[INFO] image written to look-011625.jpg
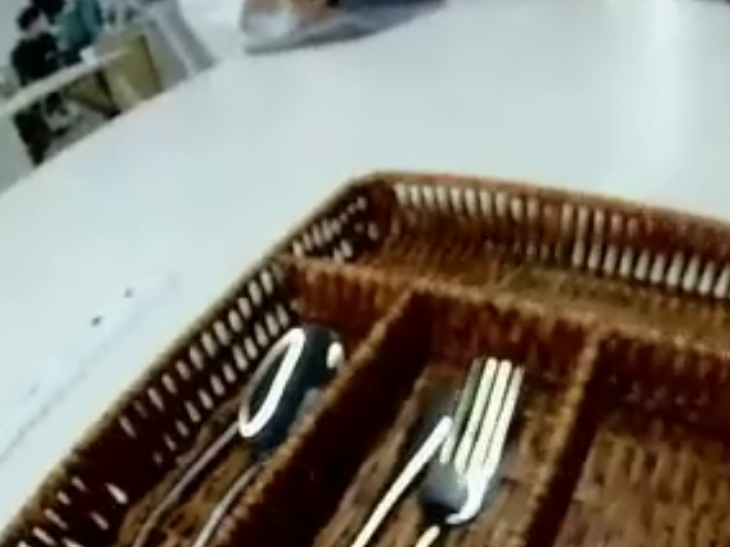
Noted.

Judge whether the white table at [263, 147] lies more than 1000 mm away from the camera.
no
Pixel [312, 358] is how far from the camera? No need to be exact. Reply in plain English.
I'd say 239 mm.
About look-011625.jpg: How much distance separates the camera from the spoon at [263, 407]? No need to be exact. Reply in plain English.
About 229 mm.
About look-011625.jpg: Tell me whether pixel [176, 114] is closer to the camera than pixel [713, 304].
no
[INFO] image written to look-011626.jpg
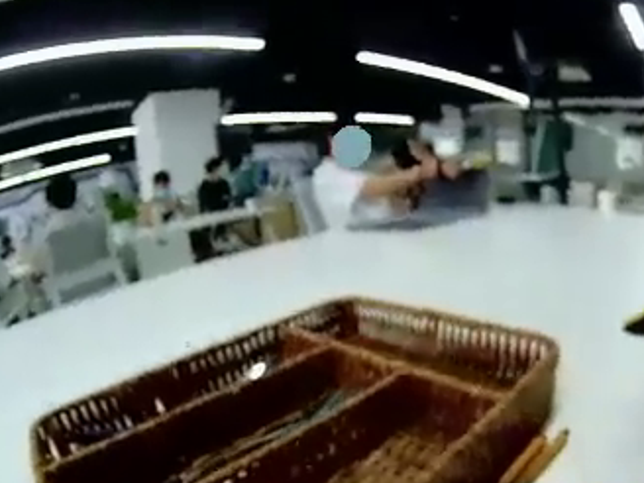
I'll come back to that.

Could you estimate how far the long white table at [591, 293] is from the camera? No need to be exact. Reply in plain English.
Depth: 512 mm.
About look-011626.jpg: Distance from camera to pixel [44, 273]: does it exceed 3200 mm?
no
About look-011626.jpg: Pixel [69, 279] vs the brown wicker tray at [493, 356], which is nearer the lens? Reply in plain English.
the brown wicker tray at [493, 356]
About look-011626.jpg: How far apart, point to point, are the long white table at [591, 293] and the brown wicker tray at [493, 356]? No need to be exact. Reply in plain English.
About 307 mm.
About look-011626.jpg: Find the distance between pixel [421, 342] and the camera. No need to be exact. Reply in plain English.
Roughly 391 mm from the viewpoint.
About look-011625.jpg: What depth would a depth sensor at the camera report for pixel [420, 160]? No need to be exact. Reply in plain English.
Around 465 mm.
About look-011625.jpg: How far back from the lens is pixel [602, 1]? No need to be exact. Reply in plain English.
Around 1177 mm.
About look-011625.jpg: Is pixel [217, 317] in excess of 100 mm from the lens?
yes
